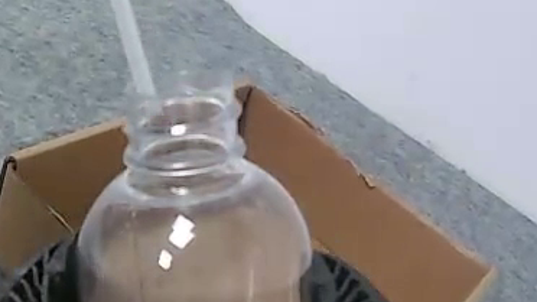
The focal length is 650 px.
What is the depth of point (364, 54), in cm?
50.1
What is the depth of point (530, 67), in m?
0.435
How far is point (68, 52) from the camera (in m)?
0.402
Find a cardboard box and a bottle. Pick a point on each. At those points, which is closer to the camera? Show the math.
Cardboard box: at (41, 217), depth ≈ 24.0 cm
Bottle: at (194, 246), depth ≈ 11.2 cm
Comparison: 11.2 < 24.0
Answer: bottle
